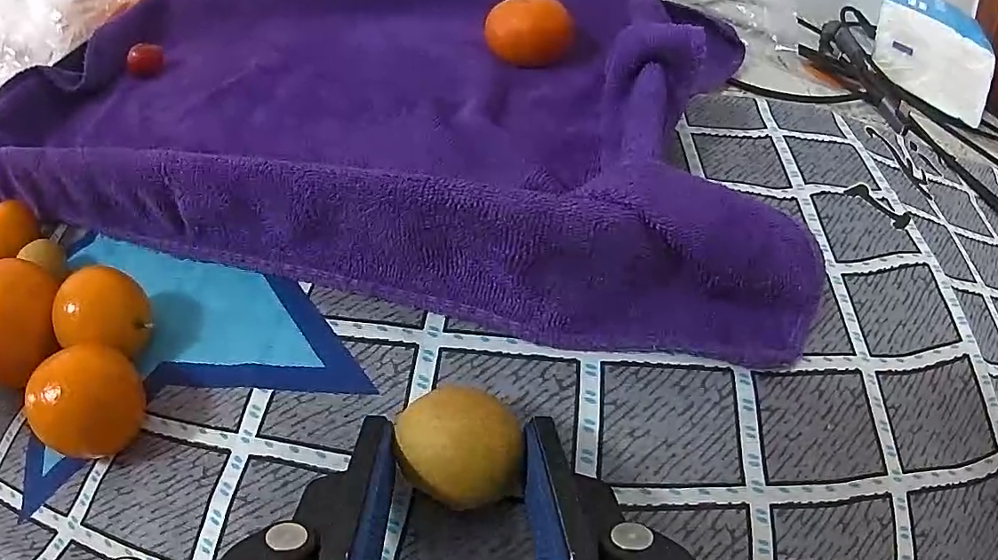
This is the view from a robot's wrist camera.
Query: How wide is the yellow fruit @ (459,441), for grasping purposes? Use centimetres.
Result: Best guess: 2.5 cm.
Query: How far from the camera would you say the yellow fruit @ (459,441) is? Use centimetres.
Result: I'd estimate 10.5 cm.
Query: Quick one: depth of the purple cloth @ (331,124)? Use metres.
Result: Depth: 0.211 m.
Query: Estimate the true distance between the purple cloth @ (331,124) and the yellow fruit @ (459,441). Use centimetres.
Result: It's about 15.3 cm.
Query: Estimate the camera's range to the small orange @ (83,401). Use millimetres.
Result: About 112 mm.
